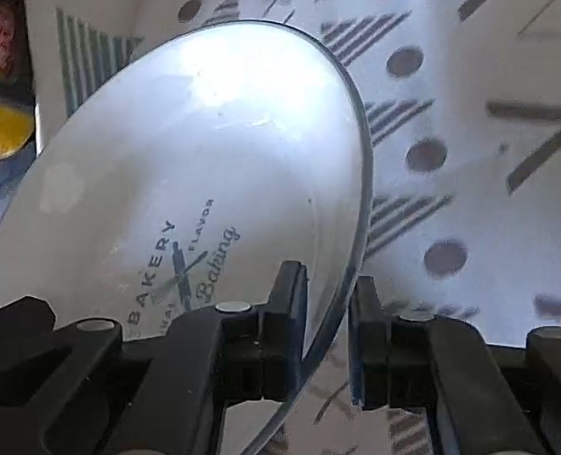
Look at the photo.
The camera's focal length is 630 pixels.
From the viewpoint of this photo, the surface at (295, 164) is 175 mm away.
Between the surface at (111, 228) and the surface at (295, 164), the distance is 75 mm.
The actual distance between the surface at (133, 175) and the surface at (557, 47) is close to 172 mm.
